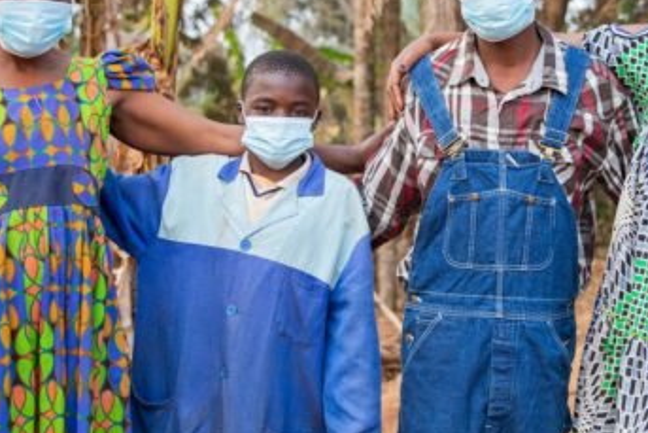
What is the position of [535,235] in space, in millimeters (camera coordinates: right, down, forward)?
(507, 46, 2595)

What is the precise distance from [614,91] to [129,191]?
1.25 m

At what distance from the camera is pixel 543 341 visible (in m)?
2.60

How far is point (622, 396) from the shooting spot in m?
2.54

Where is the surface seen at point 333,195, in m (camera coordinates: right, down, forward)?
(0.03, -0.05, 2.77)

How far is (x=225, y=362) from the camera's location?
270cm

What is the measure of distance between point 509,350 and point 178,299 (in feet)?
2.67

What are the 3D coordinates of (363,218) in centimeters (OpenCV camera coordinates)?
(10, 0, 279)

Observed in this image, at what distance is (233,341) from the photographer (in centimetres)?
269

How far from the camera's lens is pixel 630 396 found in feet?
8.25

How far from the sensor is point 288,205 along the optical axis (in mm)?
2745

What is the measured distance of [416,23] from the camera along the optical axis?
12.0m

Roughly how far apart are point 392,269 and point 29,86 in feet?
22.5

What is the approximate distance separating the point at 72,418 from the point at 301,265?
622 mm

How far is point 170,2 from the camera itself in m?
4.22

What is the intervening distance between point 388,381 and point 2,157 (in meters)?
4.91

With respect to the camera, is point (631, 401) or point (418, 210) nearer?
point (631, 401)

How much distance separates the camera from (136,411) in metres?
2.78

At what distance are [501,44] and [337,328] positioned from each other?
82cm
